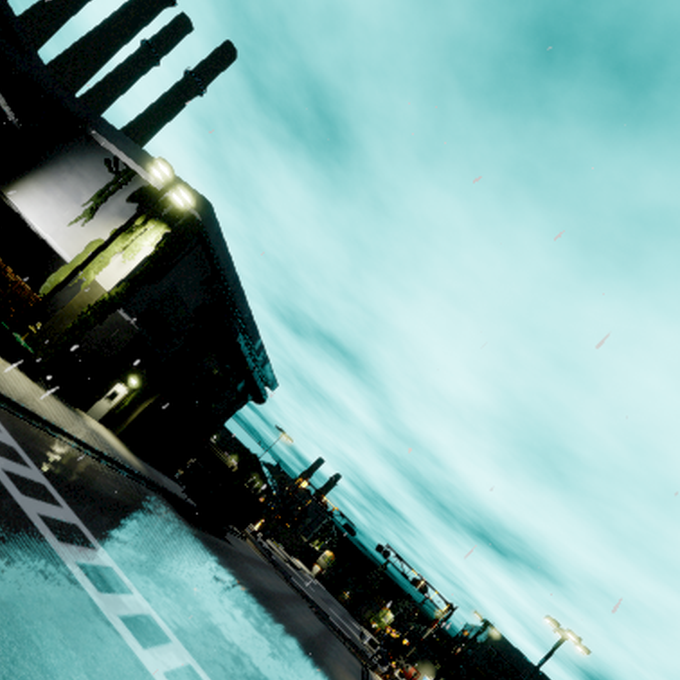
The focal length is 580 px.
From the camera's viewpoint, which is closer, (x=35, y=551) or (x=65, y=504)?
(x=35, y=551)

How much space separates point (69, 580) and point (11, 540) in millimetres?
1369

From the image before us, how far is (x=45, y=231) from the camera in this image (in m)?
25.6

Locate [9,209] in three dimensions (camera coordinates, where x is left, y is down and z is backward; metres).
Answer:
(18.95, -7.42, -31.36)

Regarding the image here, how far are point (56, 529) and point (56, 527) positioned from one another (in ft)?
0.33

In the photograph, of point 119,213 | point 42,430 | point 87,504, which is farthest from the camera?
point 119,213

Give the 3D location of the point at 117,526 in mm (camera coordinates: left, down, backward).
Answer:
(6636, 5549, -15789)

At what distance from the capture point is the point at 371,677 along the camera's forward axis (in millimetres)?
41047

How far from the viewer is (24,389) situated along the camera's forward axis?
19.5 meters

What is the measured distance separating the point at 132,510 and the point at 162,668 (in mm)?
10590

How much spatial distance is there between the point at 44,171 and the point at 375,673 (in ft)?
148

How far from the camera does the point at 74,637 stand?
7.86 metres

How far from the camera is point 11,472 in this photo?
11.7 metres

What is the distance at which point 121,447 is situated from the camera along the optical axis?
29458mm

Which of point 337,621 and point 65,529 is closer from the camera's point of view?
point 65,529

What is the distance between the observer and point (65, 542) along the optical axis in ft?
35.9

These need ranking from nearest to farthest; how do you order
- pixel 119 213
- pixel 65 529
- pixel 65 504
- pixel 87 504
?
pixel 65 529 → pixel 65 504 → pixel 87 504 → pixel 119 213

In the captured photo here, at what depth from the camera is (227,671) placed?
1308 centimetres

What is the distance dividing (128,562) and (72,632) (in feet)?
19.6

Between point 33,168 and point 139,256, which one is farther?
point 33,168

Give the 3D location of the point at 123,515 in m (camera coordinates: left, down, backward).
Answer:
(7.17, 5.79, -17.55)

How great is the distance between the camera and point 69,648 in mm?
7451

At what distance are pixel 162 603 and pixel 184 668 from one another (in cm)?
274
